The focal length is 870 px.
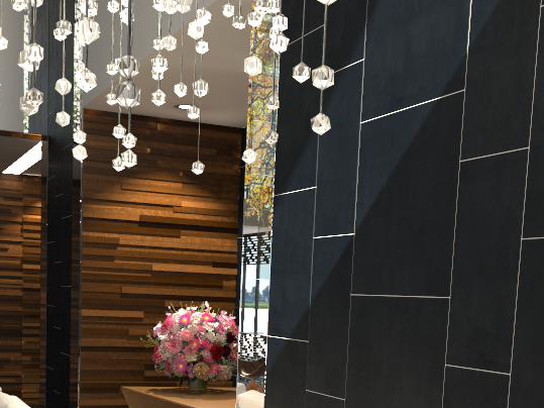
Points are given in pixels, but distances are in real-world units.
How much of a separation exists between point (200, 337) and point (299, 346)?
2.90 metres

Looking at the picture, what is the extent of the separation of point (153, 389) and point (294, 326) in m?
3.29

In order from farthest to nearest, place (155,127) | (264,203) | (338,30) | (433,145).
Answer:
(155,127) > (264,203) > (338,30) > (433,145)

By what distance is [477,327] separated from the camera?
2.32m

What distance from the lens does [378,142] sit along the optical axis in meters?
2.89

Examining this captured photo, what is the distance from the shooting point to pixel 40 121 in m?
8.07

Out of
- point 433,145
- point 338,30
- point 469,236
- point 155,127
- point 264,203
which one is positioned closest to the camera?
point 469,236

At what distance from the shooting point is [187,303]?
705 cm

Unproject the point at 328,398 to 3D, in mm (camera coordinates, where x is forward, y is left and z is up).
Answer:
(3017, -202, -674)

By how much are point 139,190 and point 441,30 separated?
461 cm

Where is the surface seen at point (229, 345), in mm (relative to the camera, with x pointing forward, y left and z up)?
(6325, 310, -1019)

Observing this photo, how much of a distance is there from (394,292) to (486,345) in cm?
48

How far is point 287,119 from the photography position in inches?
139

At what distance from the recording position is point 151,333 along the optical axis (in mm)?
6895

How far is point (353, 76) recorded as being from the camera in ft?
10.1

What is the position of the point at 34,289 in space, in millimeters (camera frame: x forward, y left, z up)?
(10765, 2925, -1032)

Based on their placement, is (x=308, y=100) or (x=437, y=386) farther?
(x=308, y=100)

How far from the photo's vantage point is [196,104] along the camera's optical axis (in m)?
6.57

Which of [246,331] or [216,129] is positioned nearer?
[246,331]

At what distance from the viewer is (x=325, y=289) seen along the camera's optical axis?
10.2 feet

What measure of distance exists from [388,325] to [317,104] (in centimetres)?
95

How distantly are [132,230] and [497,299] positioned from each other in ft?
16.2

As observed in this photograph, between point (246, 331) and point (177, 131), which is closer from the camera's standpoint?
point (246, 331)
